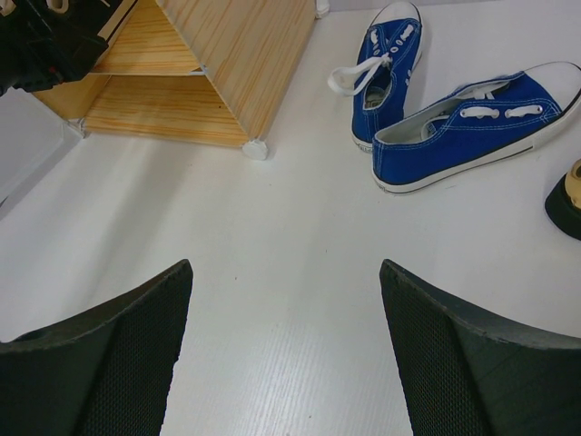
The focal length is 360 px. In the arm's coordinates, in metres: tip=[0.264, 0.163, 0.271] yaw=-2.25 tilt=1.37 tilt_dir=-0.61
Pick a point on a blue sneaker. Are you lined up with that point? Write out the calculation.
Blue sneaker: pixel (499, 118)
Spot straight below the gripper: (364, 353)
Gap right in the picture ≈ 0.178 m
Gap up in the picture ≈ 0.226 m
Picture right, in the arm's axes = (cos(yaw), sin(yaw)) = (cos(-2.25), sin(-2.25)) = (-0.628, -0.778)
Picture up, in the arm's axes = (-sin(yaw), cos(yaw)) = (0.778, -0.628)
Move = gap right * picture right + gap up * picture up = 0.178 * (-0.628, -0.778) + 0.226 * (0.778, -0.628) = (0.064, -0.280) m
Goal = tip + move = (0.264, 0.163) + (0.064, -0.280) = (0.328, -0.117) m
Length of the move = sqrt(0.064^2 + (-0.280)^2) = 0.287 m
Lined up (within 0.02 m)? 0.287 >= 0.02, so no
